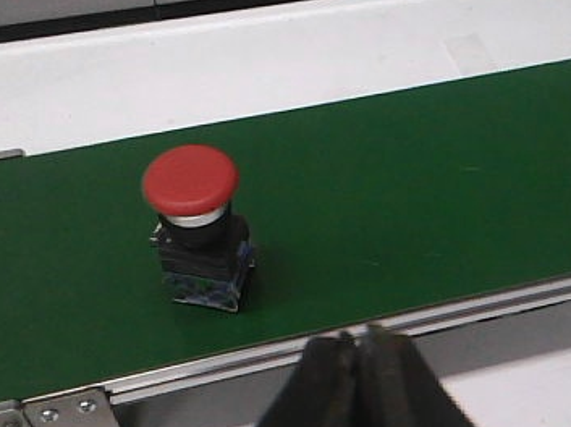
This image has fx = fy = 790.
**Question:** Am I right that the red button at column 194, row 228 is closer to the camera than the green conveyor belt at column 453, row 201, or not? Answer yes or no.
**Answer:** Yes

